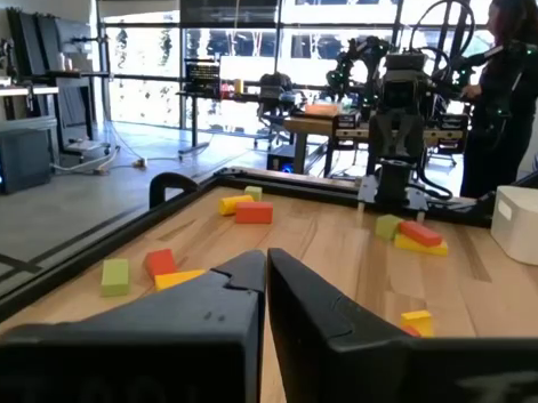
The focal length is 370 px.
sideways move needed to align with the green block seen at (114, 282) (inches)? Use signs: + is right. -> -5.6
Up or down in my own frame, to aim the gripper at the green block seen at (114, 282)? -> down
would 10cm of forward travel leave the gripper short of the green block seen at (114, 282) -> yes
